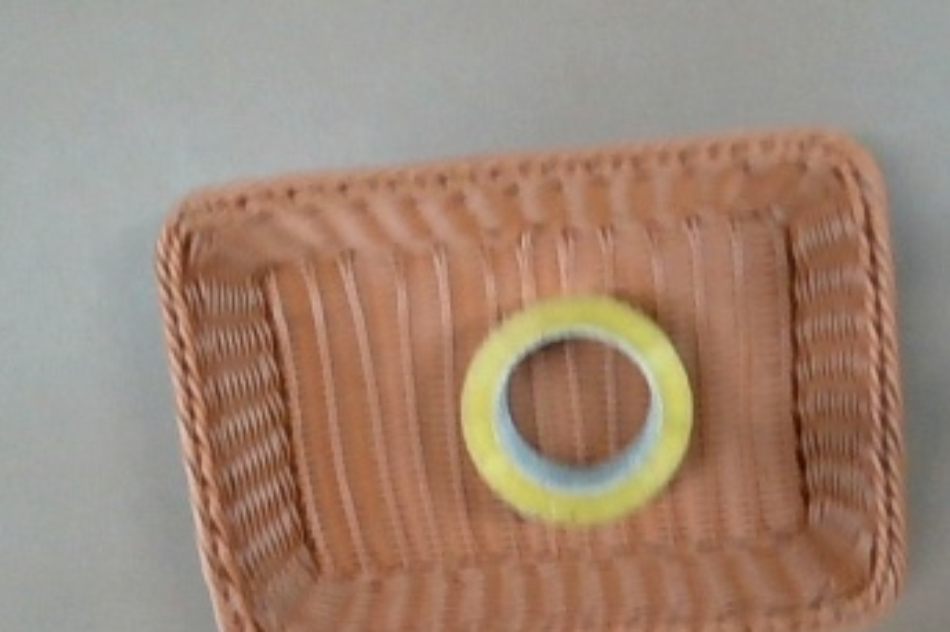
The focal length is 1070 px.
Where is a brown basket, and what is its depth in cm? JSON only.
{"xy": [330, 302], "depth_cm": 56.9}
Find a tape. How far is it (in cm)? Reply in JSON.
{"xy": [545, 489], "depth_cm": 53.7}
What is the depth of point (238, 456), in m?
0.547
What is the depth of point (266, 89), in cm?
55.5
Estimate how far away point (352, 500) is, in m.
0.588
